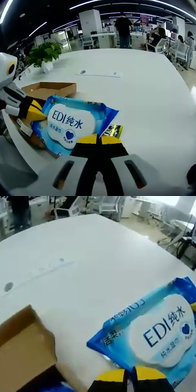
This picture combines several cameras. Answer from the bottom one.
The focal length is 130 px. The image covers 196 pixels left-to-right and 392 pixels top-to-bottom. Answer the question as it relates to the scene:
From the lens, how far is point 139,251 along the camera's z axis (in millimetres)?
515

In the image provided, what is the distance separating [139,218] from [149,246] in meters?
4.243

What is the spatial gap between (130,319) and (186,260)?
2.767 metres

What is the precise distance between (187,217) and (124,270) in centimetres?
417.2

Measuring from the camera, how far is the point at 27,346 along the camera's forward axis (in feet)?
0.622

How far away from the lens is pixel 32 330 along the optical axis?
0.231 metres

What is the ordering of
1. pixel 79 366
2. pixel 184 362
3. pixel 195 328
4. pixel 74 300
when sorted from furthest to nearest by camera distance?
1. pixel 74 300
2. pixel 79 366
3. pixel 195 328
4. pixel 184 362

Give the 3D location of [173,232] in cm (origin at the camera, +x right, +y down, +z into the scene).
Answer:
(124.7, -117.3, 178.2)

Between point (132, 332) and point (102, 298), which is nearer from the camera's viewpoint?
point (132, 332)

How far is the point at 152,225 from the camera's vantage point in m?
3.441

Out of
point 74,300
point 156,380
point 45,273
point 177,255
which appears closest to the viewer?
point 156,380

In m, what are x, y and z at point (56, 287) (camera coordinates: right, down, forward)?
(-0.122, -0.021, 0.351)

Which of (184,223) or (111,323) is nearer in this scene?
(111,323)

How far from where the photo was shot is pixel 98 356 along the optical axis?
23.1 centimetres

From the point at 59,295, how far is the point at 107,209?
9.302ft

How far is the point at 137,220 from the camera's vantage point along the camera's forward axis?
3.597 m

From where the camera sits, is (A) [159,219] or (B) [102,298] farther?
(A) [159,219]

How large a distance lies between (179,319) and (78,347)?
199 millimetres

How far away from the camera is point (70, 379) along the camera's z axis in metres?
0.130

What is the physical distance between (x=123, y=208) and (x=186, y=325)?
12.965 feet

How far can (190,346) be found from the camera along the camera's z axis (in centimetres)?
12.0

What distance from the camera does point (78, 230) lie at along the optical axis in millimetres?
636

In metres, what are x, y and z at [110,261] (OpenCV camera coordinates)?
(0.041, -0.116, 0.442)
